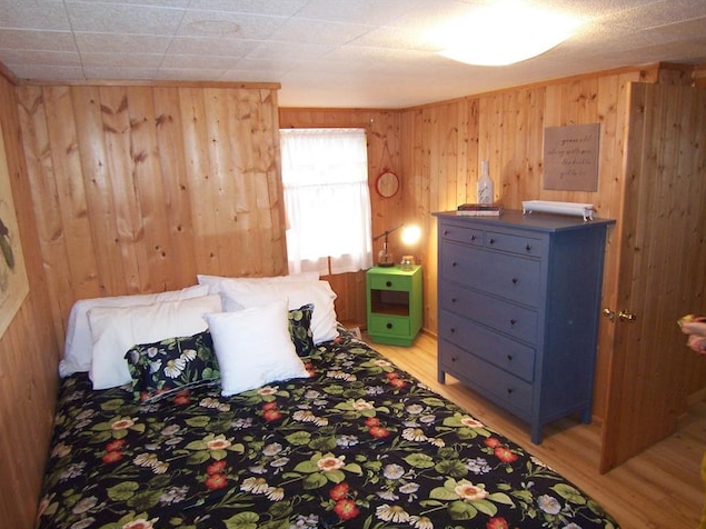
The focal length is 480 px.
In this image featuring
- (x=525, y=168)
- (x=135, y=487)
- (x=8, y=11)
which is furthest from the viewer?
(x=525, y=168)

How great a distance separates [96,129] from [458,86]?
7.13ft

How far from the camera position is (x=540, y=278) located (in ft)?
8.71

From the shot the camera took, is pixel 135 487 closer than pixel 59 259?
Yes

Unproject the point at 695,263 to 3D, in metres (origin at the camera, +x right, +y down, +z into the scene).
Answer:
(1.94, 0.00, 2.71)

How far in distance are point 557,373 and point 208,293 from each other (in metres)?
2.09

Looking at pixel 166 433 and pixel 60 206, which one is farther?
pixel 60 206

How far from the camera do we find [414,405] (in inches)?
80.2

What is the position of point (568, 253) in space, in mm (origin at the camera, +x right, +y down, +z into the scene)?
(1204, -59, 2673)

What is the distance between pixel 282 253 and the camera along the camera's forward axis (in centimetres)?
315

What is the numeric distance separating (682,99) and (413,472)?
2176mm

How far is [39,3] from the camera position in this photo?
4.20 feet

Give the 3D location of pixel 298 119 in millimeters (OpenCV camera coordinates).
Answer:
(-469, -1250, 4124)

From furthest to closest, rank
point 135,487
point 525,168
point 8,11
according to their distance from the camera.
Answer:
1. point 525,168
2. point 135,487
3. point 8,11

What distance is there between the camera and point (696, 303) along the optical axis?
9.36 feet

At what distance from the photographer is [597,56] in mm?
2232

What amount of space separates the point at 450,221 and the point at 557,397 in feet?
4.25

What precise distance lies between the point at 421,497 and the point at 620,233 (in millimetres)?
1495

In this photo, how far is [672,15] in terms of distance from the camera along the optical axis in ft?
5.20

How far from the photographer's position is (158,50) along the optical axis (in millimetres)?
1921

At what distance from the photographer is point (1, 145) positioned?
1.88 m

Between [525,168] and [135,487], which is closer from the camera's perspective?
[135,487]

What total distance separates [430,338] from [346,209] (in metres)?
1.43
